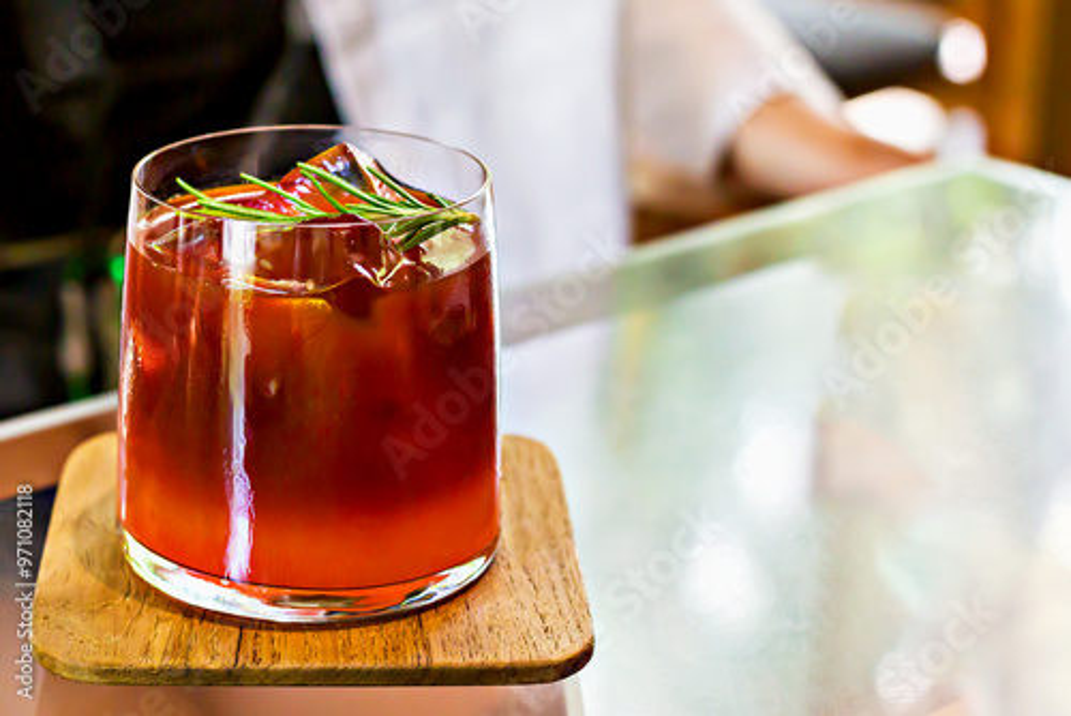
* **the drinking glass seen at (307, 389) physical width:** 77 millimetres
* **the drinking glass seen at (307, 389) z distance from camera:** 386 millimetres
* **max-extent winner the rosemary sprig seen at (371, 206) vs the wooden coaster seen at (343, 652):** the wooden coaster
